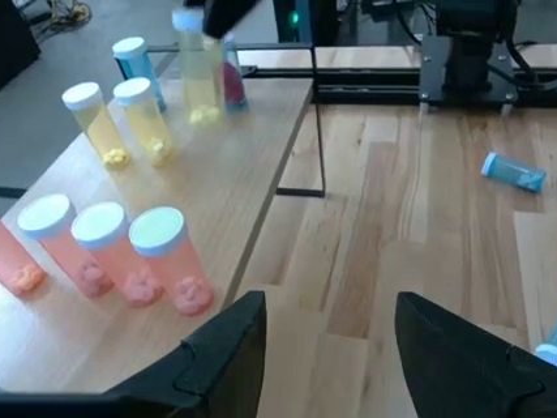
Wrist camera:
An instruction says 'move ___ from the yellow bottle at (133, 92) to reach the pale blue bottle at (508, 170)' in the camera's view. Which word would make it wrong, right or left?

Left.

Reading across the image the way English is read, which one comes later, the pale blue bottle at (508, 170) or the yellow bottle at (133, 92)?

The pale blue bottle.

Does reaching the yellow bottle at (133, 92) with the camera take a longer move than reaching the pale blue bottle at (508, 170)?

No.

